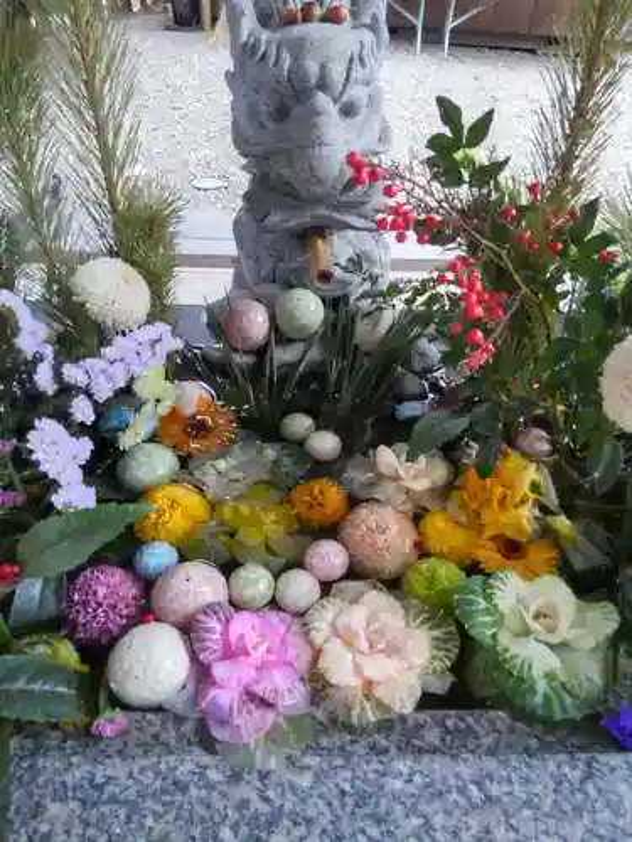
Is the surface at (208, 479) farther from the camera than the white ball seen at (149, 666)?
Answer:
Yes.
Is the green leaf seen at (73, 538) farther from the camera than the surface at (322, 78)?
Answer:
No.
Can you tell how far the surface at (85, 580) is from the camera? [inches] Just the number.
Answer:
46.4
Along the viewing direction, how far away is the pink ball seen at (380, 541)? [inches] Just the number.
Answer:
47.9
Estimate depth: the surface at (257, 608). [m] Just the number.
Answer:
1.203
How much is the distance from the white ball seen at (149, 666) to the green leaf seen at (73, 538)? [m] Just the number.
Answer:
0.125
